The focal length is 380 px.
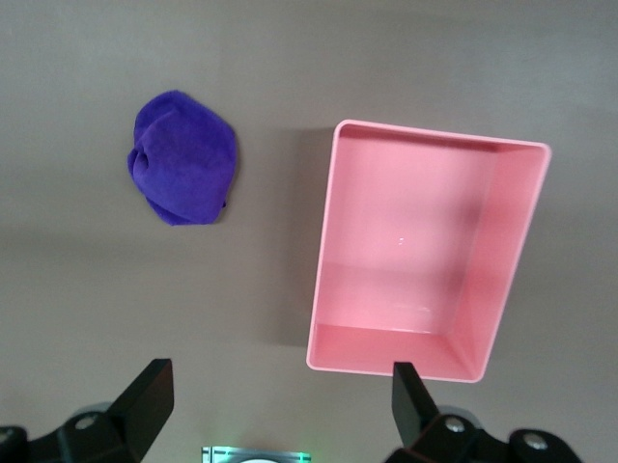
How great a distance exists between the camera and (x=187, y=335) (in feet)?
1.959

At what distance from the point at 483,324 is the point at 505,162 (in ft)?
0.725

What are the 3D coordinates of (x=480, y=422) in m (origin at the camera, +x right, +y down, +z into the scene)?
(0.299, 0.337, 0.656)

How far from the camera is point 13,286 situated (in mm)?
568

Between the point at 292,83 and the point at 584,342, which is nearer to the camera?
the point at 292,83

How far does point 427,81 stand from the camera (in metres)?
0.482

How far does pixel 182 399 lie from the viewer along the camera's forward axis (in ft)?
2.089

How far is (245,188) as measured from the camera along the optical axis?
0.525 metres

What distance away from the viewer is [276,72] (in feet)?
1.569

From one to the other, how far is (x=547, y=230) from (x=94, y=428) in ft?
1.984

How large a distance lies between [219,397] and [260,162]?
408 millimetres

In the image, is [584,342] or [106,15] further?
[584,342]

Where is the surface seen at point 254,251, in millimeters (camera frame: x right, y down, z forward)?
(-84, 27, 554)

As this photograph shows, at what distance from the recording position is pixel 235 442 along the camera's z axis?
2.190 feet

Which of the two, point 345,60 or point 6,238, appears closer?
point 345,60

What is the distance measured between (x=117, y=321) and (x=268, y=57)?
1.506 feet

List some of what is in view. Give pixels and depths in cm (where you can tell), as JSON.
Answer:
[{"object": "pink bin", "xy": [386, 371]}, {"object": "cloth", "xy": [183, 172], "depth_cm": 46.2}]

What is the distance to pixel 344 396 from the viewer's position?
636 mm
